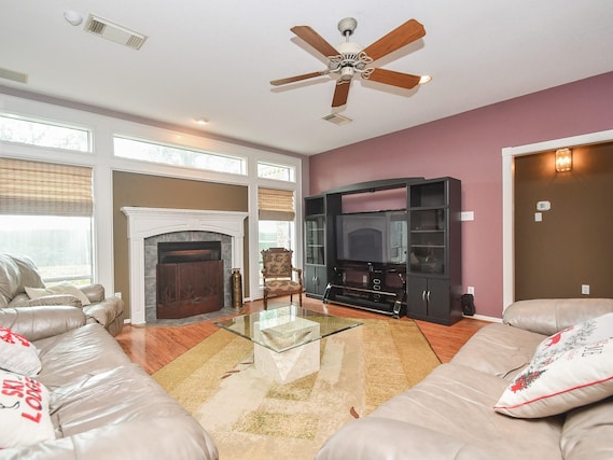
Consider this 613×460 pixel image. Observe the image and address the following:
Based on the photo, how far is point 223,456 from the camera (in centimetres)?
163

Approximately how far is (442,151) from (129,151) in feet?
14.3

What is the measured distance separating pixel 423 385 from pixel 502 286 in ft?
10.3

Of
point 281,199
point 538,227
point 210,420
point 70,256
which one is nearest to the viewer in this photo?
point 210,420

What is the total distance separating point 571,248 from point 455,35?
339cm

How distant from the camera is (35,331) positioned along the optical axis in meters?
2.07

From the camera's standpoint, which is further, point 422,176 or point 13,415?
point 422,176

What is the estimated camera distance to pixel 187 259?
15.0 ft

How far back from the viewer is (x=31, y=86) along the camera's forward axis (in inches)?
131

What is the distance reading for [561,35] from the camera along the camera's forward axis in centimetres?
256

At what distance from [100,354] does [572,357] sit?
227cm

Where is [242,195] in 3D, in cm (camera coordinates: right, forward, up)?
(-109, 528, 59)

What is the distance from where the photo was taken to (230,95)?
357 centimetres

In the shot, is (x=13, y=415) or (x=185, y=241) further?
(x=185, y=241)

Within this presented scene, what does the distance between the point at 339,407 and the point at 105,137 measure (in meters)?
4.09

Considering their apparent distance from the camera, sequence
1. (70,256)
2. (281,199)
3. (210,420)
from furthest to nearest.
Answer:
(281,199) > (70,256) > (210,420)

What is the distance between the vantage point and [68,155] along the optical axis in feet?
11.9

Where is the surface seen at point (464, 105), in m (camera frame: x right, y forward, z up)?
(2.02, 3.95, 1.60)

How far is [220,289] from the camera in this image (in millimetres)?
4787

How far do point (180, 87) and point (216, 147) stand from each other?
5.16 ft

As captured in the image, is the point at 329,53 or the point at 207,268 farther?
the point at 207,268

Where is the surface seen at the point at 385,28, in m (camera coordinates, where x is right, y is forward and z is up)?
(0.63, 2.48, 1.62)

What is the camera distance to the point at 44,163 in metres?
3.53
